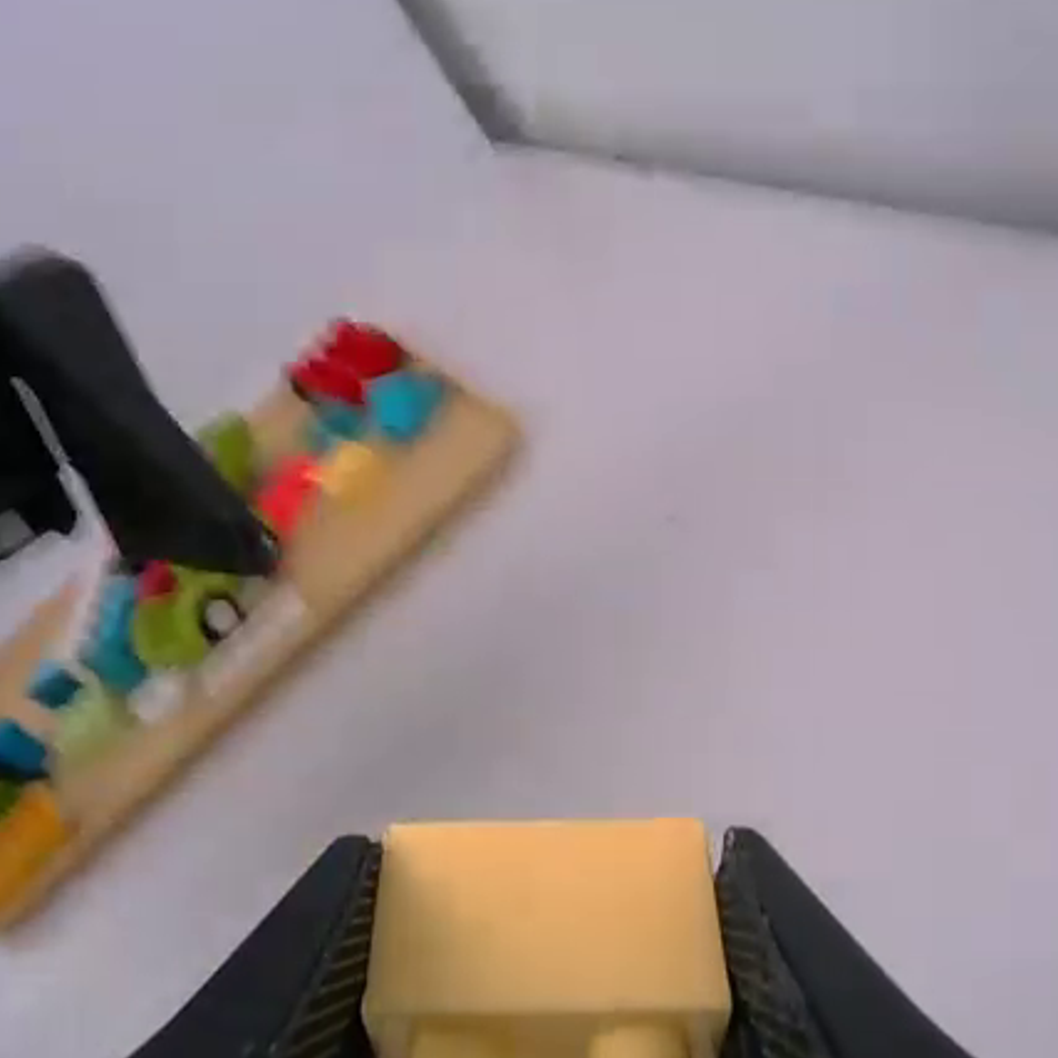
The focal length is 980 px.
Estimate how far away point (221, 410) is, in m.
0.776
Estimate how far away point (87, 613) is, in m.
0.569
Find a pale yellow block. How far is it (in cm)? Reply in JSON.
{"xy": [548, 977], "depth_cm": 8.2}
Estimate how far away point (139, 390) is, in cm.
17.7
